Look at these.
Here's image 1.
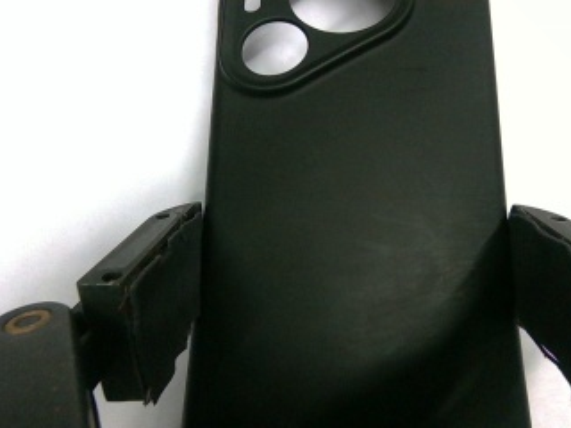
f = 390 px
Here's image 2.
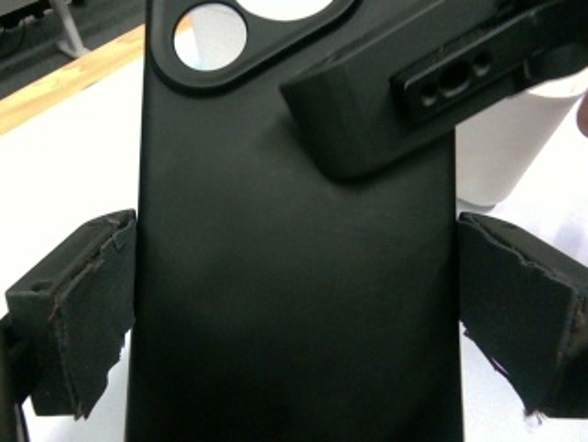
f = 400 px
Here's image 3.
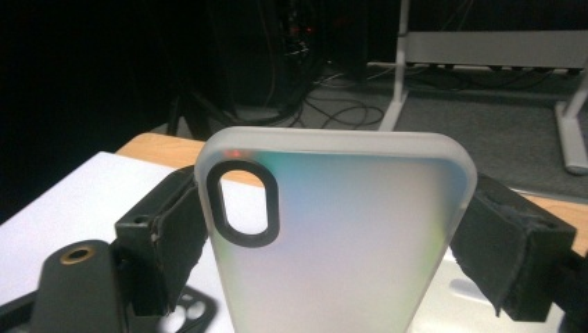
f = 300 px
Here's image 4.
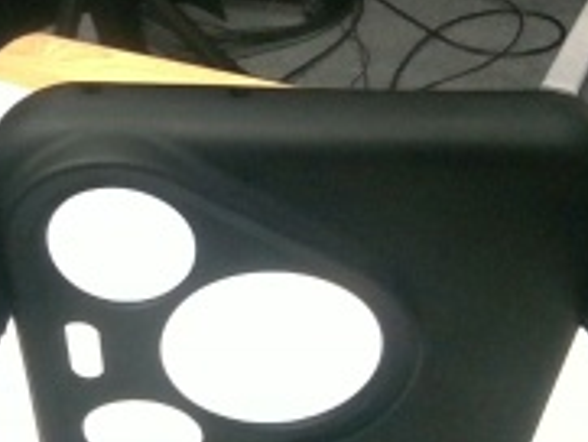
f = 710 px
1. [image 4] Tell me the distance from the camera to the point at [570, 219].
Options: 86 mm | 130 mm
86 mm
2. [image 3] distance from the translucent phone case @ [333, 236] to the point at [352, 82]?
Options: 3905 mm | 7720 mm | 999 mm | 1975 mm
1975 mm
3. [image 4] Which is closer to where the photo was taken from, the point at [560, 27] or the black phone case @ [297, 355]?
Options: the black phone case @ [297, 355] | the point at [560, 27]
the black phone case @ [297, 355]
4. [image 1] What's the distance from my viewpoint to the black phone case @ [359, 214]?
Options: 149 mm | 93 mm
93 mm
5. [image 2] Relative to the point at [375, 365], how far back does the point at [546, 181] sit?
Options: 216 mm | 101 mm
216 mm
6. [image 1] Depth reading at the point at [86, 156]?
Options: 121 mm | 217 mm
121 mm
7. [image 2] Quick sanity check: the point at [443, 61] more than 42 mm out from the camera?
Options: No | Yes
Yes
